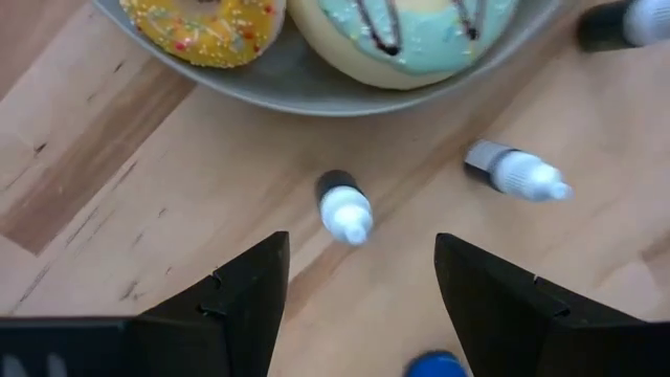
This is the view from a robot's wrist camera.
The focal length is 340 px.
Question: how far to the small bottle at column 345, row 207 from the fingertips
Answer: 1.6 cm

